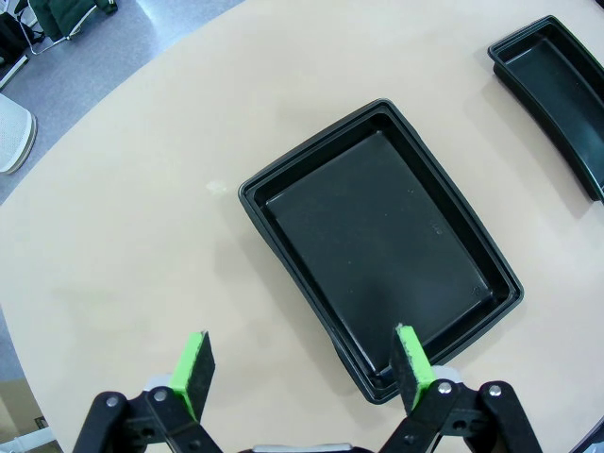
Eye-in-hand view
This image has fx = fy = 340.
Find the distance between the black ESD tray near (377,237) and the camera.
25.7 centimeters
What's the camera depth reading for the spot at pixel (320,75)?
28.9 centimeters
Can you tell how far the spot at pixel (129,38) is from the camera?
144.9 centimeters
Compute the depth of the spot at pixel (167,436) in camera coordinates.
7.4 centimeters
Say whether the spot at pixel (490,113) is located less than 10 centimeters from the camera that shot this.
No
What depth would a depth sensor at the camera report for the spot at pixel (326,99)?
28.4 centimeters
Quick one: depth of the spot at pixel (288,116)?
28.5 centimeters
